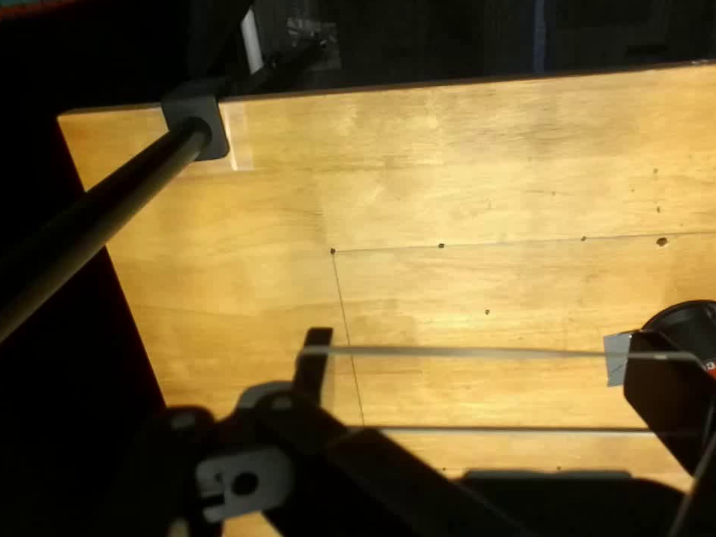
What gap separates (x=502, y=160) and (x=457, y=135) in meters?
0.044

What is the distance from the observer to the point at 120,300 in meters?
0.621

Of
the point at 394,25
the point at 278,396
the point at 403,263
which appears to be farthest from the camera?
the point at 394,25

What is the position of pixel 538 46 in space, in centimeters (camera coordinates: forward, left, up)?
(113.0, -37.4, 46.0)

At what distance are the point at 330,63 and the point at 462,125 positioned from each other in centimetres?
82.9

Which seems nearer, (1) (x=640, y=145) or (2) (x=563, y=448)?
(1) (x=640, y=145)

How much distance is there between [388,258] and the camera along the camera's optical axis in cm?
52.6

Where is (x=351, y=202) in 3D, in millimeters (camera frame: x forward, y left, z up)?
(501, 5, 59)

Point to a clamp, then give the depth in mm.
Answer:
(204,115), 465 mm

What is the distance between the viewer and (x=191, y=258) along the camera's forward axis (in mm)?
548

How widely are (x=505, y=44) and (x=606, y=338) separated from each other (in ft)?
2.618

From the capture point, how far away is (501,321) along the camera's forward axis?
550 mm

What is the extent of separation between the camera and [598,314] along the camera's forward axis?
1.757 feet

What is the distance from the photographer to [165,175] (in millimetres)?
397

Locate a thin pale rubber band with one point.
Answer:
(477,351)

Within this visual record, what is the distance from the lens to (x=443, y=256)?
51.9cm

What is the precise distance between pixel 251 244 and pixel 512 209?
0.246 metres

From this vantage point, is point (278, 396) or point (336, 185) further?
point (336, 185)

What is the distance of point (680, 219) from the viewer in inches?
18.79
